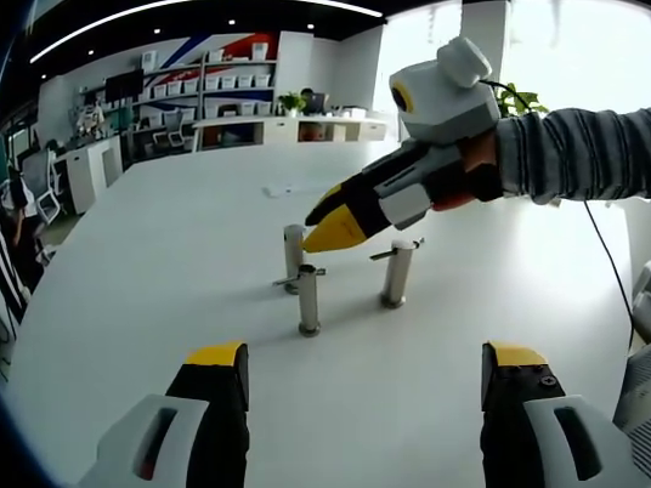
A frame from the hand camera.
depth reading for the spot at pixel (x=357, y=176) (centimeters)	22.4
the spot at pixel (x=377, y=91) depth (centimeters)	380.8
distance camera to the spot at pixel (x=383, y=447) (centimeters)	12.1
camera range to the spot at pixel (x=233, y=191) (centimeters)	49.7
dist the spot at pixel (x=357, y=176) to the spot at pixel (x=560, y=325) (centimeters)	28.1
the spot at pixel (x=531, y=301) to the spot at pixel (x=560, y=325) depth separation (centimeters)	4.1
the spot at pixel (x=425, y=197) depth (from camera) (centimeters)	16.7
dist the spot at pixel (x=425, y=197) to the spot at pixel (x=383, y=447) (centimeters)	17.1
